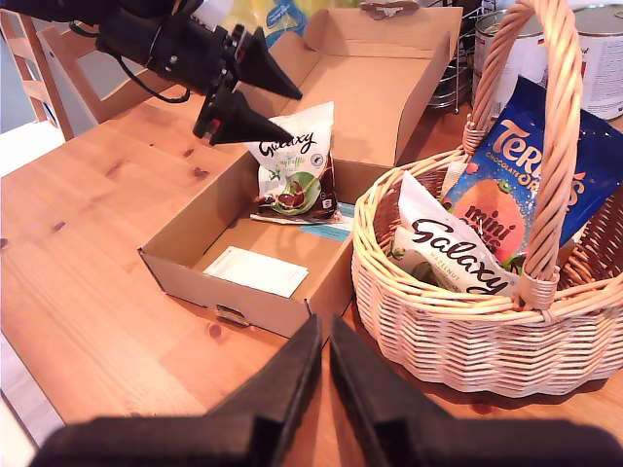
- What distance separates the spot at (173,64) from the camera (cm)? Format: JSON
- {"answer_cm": 40.5}
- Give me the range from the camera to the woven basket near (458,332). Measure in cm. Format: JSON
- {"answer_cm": 26.7}
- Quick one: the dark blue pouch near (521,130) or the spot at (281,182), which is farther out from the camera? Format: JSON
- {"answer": "spot at (281,182)"}
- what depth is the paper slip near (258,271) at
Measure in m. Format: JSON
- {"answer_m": 0.475}
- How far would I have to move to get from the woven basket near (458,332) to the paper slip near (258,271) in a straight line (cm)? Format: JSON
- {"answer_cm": 25.7}
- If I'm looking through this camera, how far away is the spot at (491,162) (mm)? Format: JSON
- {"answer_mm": 336}
